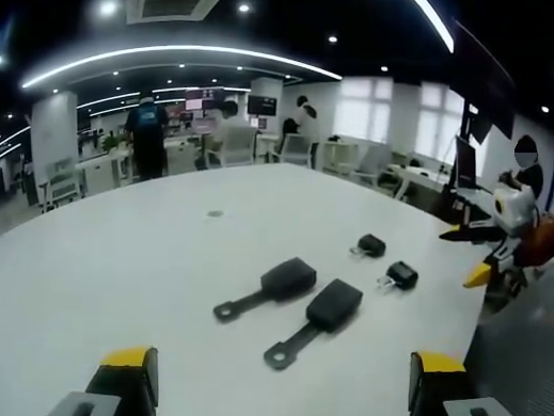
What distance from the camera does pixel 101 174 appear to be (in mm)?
2387

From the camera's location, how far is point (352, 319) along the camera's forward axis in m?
0.271

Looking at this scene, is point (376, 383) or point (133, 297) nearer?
point (376, 383)

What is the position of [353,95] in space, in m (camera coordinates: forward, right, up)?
(4.995, 1.880, 2.914)

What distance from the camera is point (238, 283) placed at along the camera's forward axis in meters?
0.333

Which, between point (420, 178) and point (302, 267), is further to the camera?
point (420, 178)

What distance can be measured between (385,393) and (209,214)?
21.30 inches

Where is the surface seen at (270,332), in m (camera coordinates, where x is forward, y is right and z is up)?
(0.247, -0.008, -0.151)

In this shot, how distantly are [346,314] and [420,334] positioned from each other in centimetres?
12.4

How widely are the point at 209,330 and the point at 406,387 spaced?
25.0cm

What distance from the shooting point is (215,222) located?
1.762ft

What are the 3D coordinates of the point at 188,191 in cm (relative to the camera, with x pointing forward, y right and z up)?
(77.2, -31.6, 6.7)

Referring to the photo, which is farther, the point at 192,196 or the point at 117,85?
the point at 117,85

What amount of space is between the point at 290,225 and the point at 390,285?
27.4cm

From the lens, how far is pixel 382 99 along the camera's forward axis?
4468 millimetres

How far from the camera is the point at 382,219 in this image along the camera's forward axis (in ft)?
2.086

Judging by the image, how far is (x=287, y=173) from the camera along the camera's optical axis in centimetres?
111.0

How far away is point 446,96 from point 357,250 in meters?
5.088

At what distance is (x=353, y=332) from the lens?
249 millimetres

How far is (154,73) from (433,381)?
20.835 ft

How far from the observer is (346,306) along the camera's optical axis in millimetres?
258

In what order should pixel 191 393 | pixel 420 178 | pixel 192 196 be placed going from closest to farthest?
pixel 191 393 < pixel 192 196 < pixel 420 178

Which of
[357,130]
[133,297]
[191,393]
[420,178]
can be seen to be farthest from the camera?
[357,130]
